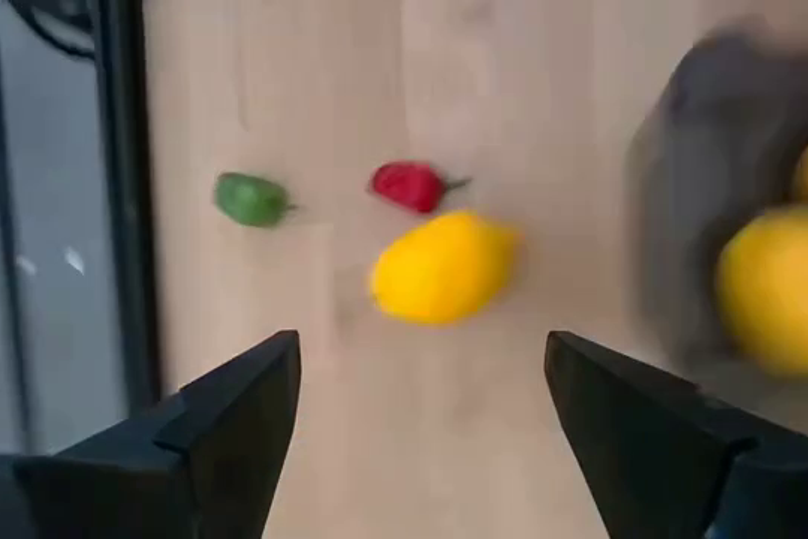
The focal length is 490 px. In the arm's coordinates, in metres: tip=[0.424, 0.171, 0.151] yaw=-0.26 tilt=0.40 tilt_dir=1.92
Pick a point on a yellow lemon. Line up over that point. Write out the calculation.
Yellow lemon: at (789, 264)
Going straight down, the gripper lands at: (468, 312)
Offset right in the picture ~ 0.116 m
Offset up in the picture ~ 0.020 m
Picture right, in the arm's axes = (cos(yaw), sin(yaw)) = (cos(-0.26), sin(-0.26)) = (0.966, -0.257)
Picture up, in the arm's axes = (-sin(yaw), cos(yaw)) = (0.257, 0.966)
Move = offset right * picture right + offset up * picture up = 0.116 * (0.966, -0.257) + 0.020 * (0.257, 0.966) = (0.117, -0.010) m
Target = tip + move = (0.424, 0.171) + (0.117, -0.010) = (0.541, 0.161) m
Length of the move = sqrt(0.117**2 + (-0.010)**2) = 0.117 m
Lined up before the move (within 0.02 m)? 0.117 >= 0.02, so no
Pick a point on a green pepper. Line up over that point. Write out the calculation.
Green pepper: at (250, 196)
Going straight down, the gripper lands at: (468, 312)
Offset right in the picture ~ -0.112 m
Offset up in the picture ~ 0.057 m
Picture right, in the arm's axes = (cos(yaw), sin(yaw)) = (cos(-0.26), sin(-0.26)) = (0.966, -0.257)
Picture up, in the arm's axes = (-sin(yaw), cos(yaw)) = (0.257, 0.966)
Move = offset right * picture right + offset up * picture up = -0.112 * (0.966, -0.257) + 0.057 * (0.257, 0.966) = (-0.094, 0.084) m
Target = tip + move = (0.424, 0.171) + (-0.094, 0.084) = (0.330, 0.255) m
Length of the move = sqrt((-0.094)**2 + 0.084**2) = 0.126 m
Lined up before the move (within 0.02 m)? 0.126 >= 0.02, so no
